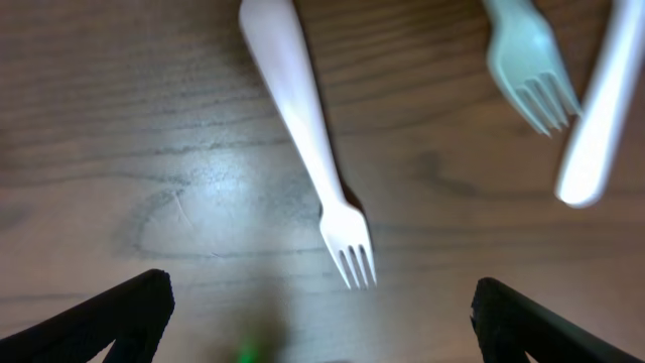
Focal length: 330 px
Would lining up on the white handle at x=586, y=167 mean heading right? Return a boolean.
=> True
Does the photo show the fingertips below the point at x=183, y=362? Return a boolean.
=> False.
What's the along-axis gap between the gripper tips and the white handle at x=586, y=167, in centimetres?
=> 9.4 centimetres ahead.
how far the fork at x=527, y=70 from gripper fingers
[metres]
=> Approximately 0.142 metres.
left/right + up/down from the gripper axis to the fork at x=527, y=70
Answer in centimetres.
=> It's 9.7 centimetres to the right and 5.5 centimetres up in the gripper's frame.
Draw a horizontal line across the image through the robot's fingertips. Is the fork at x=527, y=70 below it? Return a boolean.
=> False.
